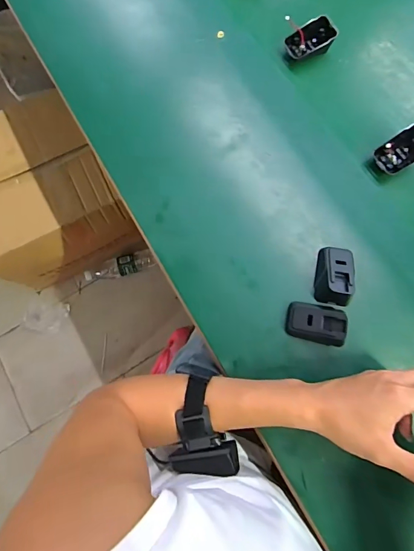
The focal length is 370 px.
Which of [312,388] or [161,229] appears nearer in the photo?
[312,388]

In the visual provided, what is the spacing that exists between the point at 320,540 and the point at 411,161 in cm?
45.1

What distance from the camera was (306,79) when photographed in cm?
52.5

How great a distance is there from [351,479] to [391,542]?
7.6cm

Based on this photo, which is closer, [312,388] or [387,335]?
[312,388]

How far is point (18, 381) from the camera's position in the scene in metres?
1.18

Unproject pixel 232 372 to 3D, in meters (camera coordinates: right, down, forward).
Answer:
(0.028, 0.108, 0.459)

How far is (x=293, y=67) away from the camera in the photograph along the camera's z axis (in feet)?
1.74

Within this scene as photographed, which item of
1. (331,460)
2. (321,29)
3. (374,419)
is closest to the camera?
(374,419)

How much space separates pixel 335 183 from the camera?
0.50 metres

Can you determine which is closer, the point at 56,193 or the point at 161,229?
the point at 161,229

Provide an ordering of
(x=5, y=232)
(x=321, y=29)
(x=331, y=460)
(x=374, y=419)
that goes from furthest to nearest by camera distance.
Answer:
(x=5, y=232)
(x=321, y=29)
(x=331, y=460)
(x=374, y=419)

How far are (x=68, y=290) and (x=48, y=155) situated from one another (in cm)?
48.6

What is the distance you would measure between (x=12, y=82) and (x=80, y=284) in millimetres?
626

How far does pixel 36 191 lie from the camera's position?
2.805ft

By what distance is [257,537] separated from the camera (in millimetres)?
264

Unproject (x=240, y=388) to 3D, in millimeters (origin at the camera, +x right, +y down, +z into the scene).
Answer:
(33, 112, 408)

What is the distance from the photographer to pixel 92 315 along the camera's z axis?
1.19m

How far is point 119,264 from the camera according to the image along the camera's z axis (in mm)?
1170

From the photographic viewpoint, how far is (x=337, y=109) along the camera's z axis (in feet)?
1.68

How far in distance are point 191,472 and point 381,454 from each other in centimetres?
18.8

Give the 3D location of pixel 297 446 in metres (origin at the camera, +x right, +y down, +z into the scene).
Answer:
(0.098, 0.182, 0.448)

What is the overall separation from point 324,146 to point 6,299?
109.5cm
